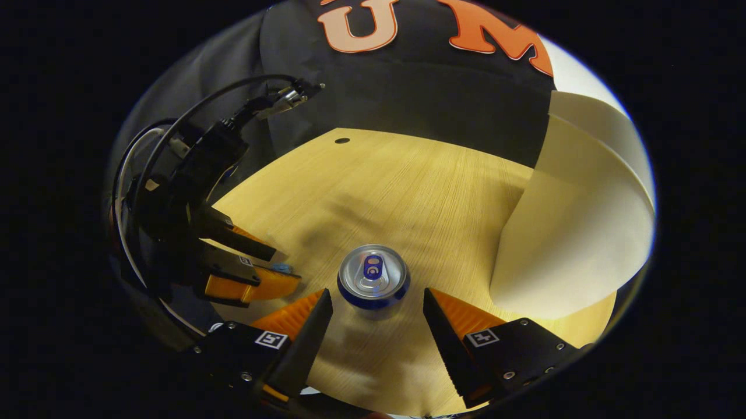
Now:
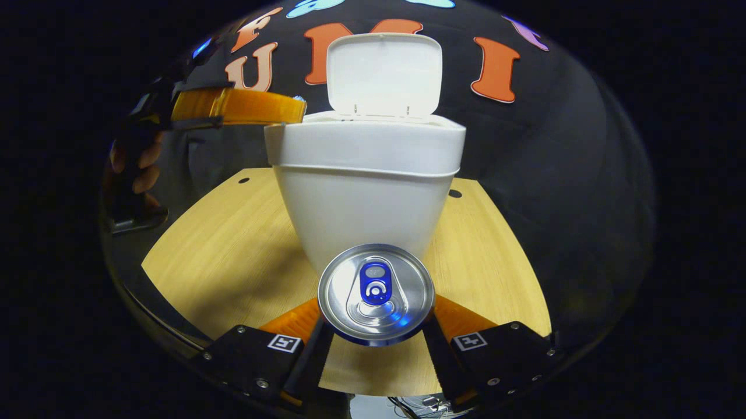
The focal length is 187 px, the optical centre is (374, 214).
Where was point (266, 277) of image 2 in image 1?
hidden
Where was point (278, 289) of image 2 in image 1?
hidden
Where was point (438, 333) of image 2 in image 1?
on the gripper
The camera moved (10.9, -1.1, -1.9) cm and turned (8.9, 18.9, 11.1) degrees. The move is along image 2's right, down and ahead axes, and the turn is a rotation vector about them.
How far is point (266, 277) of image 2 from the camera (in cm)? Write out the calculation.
Same point in image 1: hidden, so can't triangulate
Estimated depth ≈ 28.3 cm
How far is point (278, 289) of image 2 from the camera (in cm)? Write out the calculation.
Same point in image 1: hidden, so can't triangulate
Estimated depth ≈ 26.7 cm
